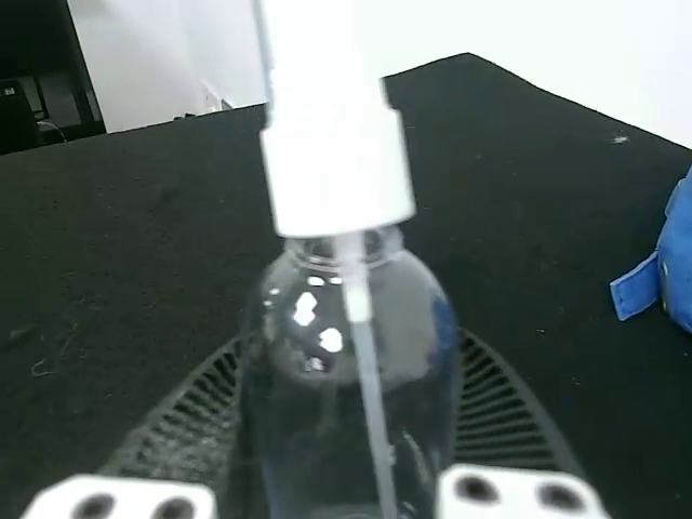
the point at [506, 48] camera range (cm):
47.0
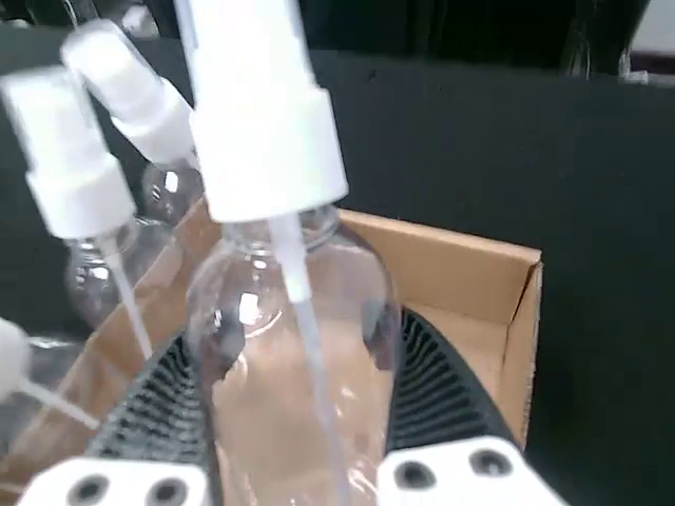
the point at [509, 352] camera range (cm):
19.8
